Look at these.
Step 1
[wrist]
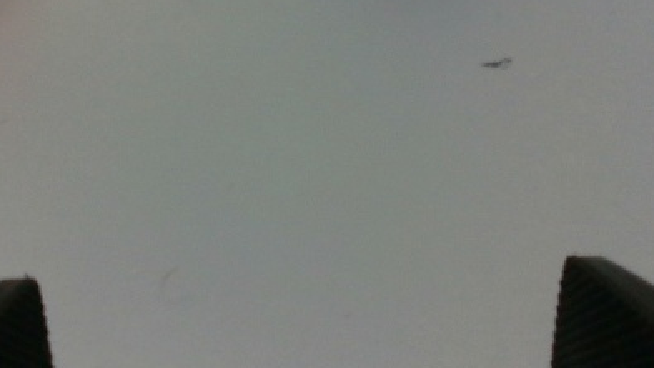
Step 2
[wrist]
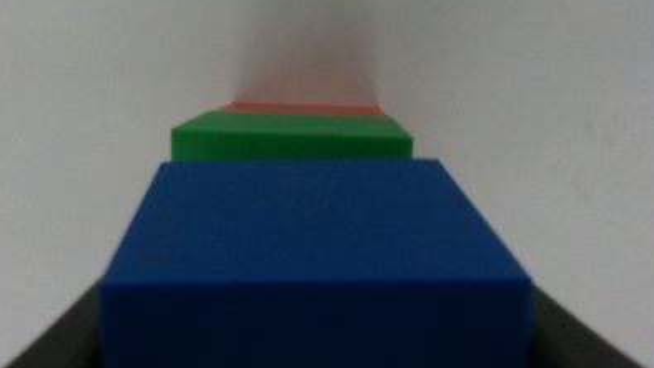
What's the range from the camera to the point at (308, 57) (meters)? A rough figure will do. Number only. 0.24
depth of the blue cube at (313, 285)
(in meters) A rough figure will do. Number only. 0.10
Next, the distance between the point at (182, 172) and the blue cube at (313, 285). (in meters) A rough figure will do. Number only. 0.06
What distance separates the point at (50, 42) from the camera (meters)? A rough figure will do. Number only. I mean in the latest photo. 0.24
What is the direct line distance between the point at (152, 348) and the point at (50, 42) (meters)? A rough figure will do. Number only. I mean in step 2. 0.17
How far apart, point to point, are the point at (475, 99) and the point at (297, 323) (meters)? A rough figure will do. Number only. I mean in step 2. 0.16
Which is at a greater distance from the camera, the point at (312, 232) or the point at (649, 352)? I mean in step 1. point at (312, 232)
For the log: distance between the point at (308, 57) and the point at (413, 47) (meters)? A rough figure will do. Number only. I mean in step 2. 0.03
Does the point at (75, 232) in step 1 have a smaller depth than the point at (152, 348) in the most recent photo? no
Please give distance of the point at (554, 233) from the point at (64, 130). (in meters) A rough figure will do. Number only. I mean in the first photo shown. 0.19
